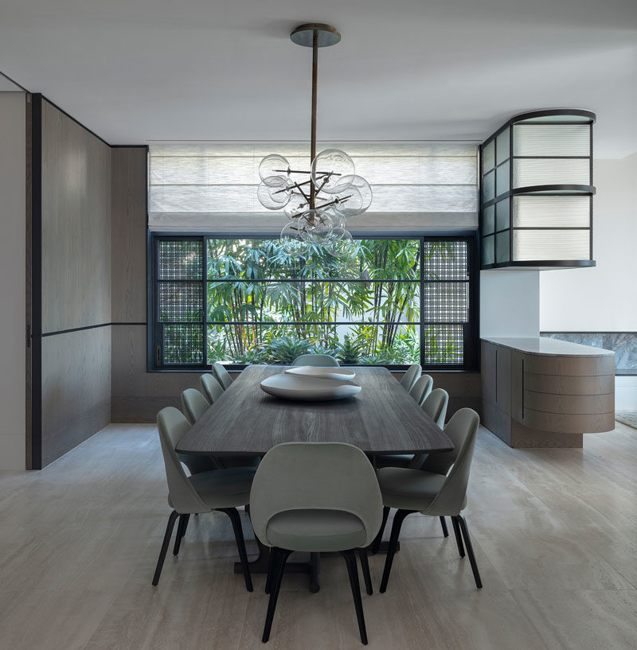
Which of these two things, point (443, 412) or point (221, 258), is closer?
point (443, 412)

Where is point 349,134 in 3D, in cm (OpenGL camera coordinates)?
(29, 175, -584)

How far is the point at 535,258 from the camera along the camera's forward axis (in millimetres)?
5316

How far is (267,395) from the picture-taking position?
12.3 ft

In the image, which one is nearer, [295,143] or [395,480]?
[395,480]

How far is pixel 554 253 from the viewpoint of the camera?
5289 millimetres

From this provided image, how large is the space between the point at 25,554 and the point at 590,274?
604 centimetres

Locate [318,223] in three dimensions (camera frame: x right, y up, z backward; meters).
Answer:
(0.00, 0.58, -3.62)

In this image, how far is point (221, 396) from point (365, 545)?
60.7 inches

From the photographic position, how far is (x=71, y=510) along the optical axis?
378cm

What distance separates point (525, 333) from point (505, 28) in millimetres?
3420

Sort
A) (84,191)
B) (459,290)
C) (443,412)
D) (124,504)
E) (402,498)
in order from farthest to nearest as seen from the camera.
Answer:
(459,290)
(84,191)
(124,504)
(443,412)
(402,498)

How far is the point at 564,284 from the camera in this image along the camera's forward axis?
6.90 m

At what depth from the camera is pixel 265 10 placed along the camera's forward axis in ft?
10.9

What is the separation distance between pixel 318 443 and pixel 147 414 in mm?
4406

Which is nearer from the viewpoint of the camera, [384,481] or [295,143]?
[384,481]

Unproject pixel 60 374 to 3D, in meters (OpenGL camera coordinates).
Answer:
(-2.01, -0.38, -4.96)

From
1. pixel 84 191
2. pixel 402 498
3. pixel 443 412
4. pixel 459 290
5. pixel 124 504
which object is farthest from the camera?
pixel 459 290

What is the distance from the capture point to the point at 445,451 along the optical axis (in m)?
2.48

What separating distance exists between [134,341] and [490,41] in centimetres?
419

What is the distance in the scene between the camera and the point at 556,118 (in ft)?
16.9

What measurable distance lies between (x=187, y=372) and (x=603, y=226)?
4652 mm

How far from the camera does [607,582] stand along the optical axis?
284 cm
